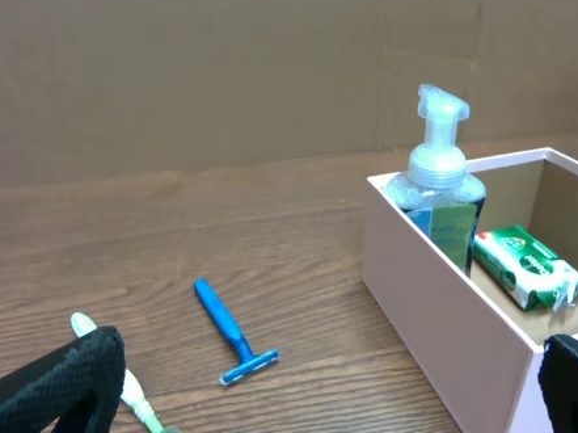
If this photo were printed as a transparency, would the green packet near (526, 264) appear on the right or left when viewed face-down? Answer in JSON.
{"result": "left"}
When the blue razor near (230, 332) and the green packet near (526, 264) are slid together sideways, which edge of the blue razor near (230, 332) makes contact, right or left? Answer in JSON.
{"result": "right"}
